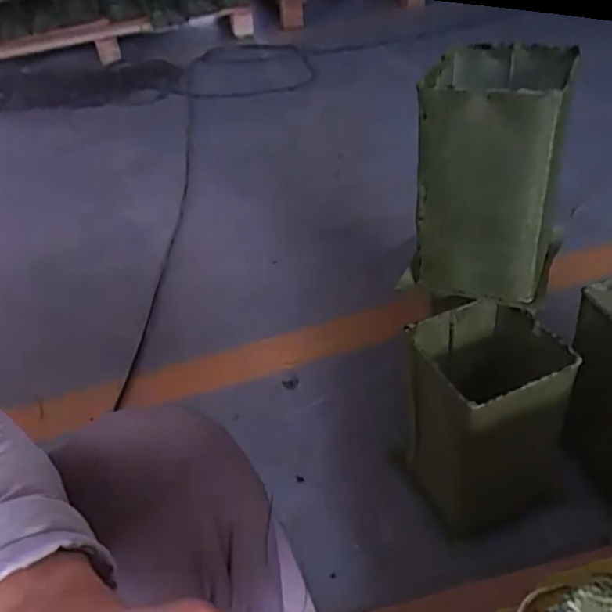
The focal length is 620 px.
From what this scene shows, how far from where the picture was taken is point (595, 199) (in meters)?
1.281

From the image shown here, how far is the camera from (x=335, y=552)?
2.554ft

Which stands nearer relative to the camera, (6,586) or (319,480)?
(6,586)

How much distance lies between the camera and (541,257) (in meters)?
0.739

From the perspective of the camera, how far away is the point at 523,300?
0.735 meters

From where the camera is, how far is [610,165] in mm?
1221

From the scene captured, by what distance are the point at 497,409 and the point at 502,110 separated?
1.029 feet

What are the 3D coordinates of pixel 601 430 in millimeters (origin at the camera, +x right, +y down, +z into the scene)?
(323, 136, 674)

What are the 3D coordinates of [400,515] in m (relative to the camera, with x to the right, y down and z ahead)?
(0.119, 0.263, 0.774)

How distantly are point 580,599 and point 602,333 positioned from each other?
0.639 metres

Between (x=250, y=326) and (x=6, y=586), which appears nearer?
(x=6, y=586)

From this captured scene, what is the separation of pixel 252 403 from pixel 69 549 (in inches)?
29.81

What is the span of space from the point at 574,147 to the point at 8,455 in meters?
1.136

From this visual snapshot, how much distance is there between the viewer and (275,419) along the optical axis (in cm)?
96.1

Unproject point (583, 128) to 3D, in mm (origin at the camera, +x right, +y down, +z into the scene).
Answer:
(504, -322, 1118)

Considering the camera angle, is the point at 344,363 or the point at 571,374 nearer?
the point at 571,374

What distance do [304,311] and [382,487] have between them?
32.19 inches

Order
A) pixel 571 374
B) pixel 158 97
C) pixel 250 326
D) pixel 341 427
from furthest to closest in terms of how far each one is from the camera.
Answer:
pixel 158 97 → pixel 250 326 → pixel 341 427 → pixel 571 374

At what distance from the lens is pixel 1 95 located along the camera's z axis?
251.5 centimetres

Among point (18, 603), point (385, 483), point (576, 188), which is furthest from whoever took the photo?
point (576, 188)

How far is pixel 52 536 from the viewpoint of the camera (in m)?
0.232

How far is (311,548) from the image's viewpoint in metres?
0.793

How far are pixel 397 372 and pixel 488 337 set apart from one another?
17.8 cm
